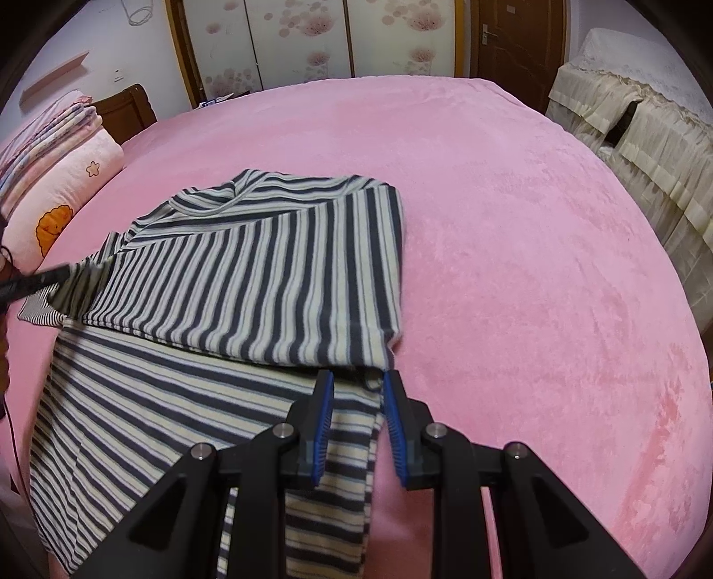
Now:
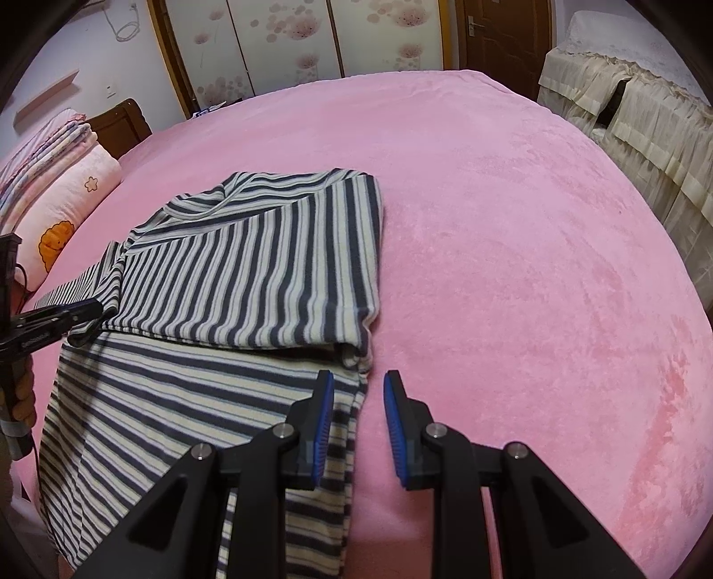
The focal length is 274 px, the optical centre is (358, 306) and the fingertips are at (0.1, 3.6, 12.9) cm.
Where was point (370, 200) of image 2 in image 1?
[392, 214]
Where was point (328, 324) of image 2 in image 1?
[354, 345]
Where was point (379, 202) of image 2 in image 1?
[401, 217]
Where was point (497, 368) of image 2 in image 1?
[512, 393]
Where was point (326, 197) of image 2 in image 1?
[346, 205]
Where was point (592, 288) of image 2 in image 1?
[601, 316]
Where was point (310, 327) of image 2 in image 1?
[335, 347]
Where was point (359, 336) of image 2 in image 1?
[386, 360]
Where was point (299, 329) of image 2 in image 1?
[322, 349]
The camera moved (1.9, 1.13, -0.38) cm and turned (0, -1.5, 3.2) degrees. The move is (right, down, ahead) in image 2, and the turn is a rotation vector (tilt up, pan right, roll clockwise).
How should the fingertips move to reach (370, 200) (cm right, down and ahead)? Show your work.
Match in image 1: (392, 214)
Lens distortion: small
Corrected for the turn = (392, 214) rotated by (0, 1.5, -3.2) degrees = (394, 212)
Disparity in x = 394 − 370 = 24 px
Pixels from centre = 394 − 358 = 36 px
Depth = (focal length × move right − pixels from centre × move ahead) / disparity = (274 × 1.9 − 36 × (-0.38)) / 24 = (520.6 − (-13.68)) / 24 = 534.28 / 24 = 22.3 cm
Right of the camera ≈ 1.0 cm
Down from the camera ≈ -9.1 cm
From the fingertips = (right, down, depth) − fingertips = (1.0, -9.1, 22.3) − (0.1, 3.6, 12.9) = (0.9, -12.7, 9.4) cm
Would the fingertips close on that exact spot? no
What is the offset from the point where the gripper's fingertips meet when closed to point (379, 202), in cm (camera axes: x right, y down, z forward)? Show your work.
Match in image 1: (401, 217)
Lens distortion: small
Corrected for the turn = (401, 217) rotated by (0, 1.5, -3.2) degrees = (403, 214)
Disparity in x = 403 − 379 = 24 px
Pixels from centre = 403 − 358 = 45 px
Depth = (focal length × move right − pixels from centre × move ahead) / disparity = (274 × 1.9 − 45 × (-0.38)) / 24 = (520.6 − (-17.1)) / 24 = 537.7 / 24 = 22.4 cm
Right of the camera ≈ 1.8 cm
Down from the camera ≈ -9.0 cm
From the fingertips = (right, down, depth) − fingertips = (1.8, -9.0, 22.4) − (0.1, 3.6, 12.9) = (1.7, -12.6, 9.5) cm
Would the fingertips close on that exact spot? no
